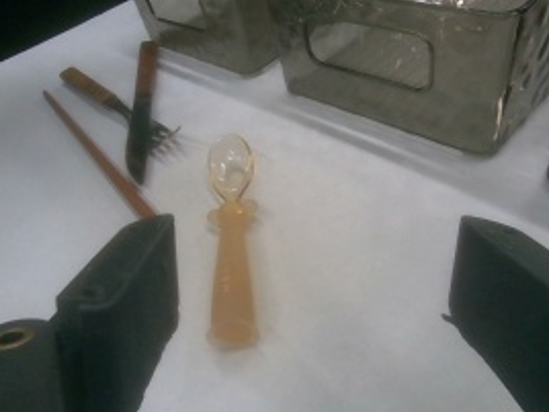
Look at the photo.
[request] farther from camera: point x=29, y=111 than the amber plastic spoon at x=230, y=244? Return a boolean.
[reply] true
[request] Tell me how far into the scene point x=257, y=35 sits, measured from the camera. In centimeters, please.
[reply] It's roughly 33 centimeters from the lens.
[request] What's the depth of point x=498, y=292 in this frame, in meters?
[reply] I'd estimate 0.08 meters.
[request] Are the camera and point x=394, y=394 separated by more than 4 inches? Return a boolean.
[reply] true
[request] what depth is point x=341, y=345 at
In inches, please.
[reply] 7 inches, roughly.
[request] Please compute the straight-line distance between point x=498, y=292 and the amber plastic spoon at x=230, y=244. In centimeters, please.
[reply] roughly 15 centimeters
